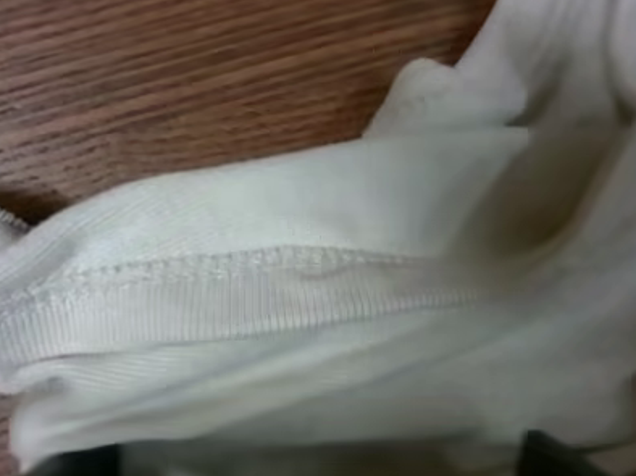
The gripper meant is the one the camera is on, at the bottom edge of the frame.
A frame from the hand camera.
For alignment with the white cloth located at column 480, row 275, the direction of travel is right.
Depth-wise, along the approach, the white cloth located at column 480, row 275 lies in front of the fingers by 0.019 meters.
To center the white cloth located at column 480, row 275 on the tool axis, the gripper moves 0.031 meters right and 0.027 meters up.
